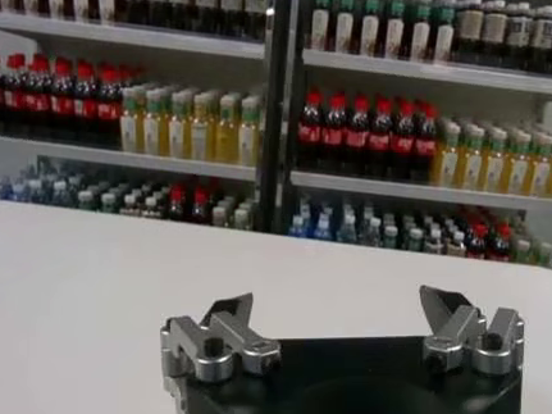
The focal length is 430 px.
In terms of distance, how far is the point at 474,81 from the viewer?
1.17m

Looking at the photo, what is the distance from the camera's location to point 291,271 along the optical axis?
506 mm

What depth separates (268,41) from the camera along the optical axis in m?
1.13

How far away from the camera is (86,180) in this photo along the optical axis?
1562 millimetres

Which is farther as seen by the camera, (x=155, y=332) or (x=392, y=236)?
(x=392, y=236)

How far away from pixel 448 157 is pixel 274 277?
93.3 cm

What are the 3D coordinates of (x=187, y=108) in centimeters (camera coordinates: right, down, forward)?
(-26.4, -30.0, 133.7)

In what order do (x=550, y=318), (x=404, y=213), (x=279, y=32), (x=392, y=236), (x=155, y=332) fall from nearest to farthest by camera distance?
(x=155, y=332)
(x=550, y=318)
(x=279, y=32)
(x=392, y=236)
(x=404, y=213)

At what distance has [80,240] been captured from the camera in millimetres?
545

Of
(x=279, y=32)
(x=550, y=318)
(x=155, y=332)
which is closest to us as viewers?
(x=155, y=332)

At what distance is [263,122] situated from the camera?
3.893ft

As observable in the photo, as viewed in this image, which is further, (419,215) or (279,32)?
(419,215)

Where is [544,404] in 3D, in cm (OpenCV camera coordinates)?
(21.4, 15.8, 31.2)

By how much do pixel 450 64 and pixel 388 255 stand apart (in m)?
0.88

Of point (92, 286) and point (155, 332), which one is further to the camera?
point (92, 286)

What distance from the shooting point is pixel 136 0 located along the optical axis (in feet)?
4.23

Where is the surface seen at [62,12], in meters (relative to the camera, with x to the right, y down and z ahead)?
(-0.620, -0.570, 1.325)

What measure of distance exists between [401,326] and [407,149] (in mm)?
932

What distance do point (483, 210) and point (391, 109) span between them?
0.51m

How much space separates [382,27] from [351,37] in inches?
3.73

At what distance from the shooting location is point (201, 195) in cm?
138.7

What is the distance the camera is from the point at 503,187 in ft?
4.02

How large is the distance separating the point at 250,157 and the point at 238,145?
0.05 metres
